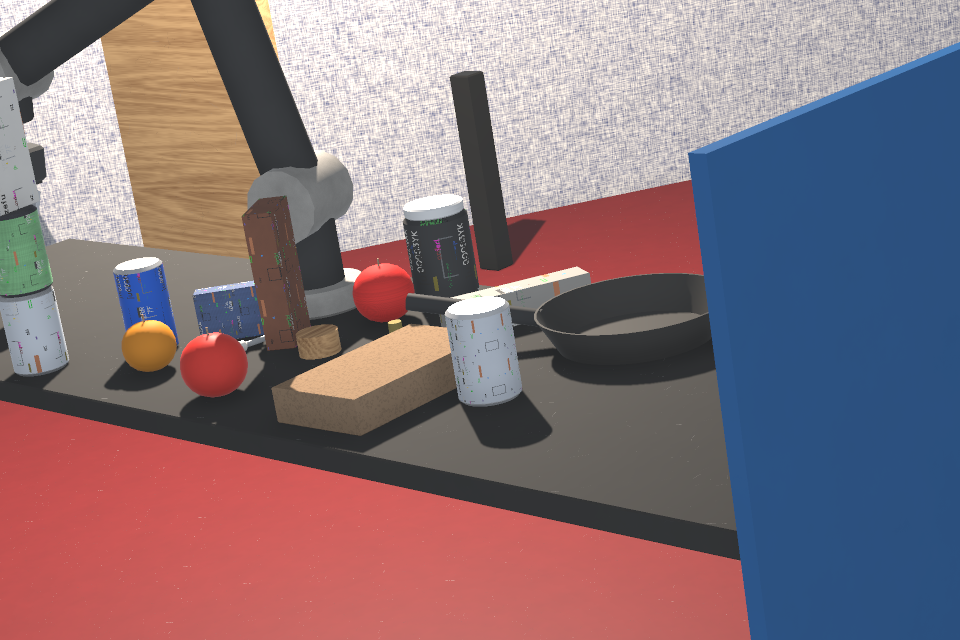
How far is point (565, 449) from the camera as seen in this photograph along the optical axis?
7.194ft

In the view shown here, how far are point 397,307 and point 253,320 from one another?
8.00 inches

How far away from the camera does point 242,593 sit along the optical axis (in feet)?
11.959

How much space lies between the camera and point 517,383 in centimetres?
237.5

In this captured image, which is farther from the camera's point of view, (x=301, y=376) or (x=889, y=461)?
(x=301, y=376)

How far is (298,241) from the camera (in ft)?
9.186

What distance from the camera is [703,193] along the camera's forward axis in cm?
180.4

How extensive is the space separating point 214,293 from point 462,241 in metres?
0.337

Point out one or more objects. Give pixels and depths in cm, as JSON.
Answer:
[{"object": "box", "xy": [276, 271], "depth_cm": 267.9}]

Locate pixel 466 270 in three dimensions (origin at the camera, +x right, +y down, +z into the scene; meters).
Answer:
(-0.018, -0.066, 2.785)

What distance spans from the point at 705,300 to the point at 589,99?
11.274ft

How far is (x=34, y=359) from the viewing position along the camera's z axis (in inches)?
108.67

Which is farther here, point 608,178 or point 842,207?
point 608,178

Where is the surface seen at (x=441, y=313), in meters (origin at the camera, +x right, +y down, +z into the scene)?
(-0.048, -0.008, 2.578)

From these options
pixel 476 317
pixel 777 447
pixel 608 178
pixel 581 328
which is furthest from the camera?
pixel 608 178

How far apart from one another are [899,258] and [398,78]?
3889 millimetres

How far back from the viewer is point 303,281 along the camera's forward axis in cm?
283.8

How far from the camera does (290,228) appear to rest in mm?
2742
